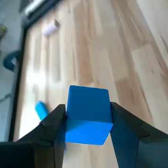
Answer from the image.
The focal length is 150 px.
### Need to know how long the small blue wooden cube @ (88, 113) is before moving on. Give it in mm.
39 millimeters

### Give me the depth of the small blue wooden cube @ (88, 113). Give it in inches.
3.6 inches

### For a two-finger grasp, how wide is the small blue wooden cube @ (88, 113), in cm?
2.8 centimeters

